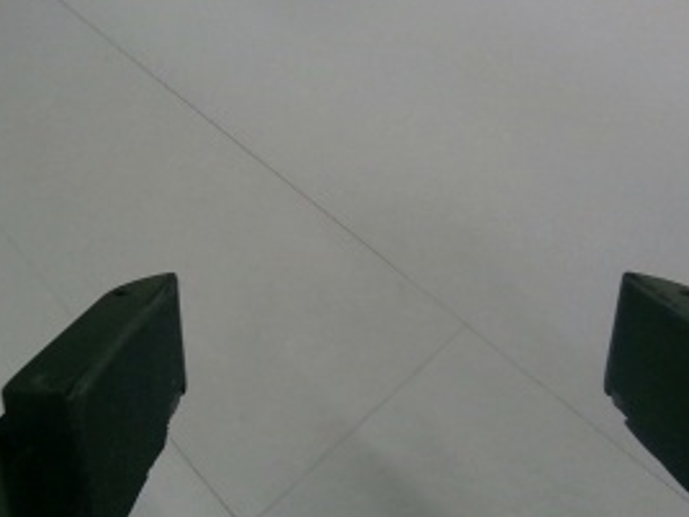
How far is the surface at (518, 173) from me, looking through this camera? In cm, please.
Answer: 23.6 cm or so.
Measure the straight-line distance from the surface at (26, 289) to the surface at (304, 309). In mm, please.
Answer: They're about 94 mm apart.
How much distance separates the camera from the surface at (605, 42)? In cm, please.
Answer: Around 30.3 cm.
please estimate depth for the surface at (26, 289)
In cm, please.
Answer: Its depth is about 18.8 cm.
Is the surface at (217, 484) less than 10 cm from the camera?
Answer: No
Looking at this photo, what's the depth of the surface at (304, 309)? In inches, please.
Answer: Depth: 7.5 in.
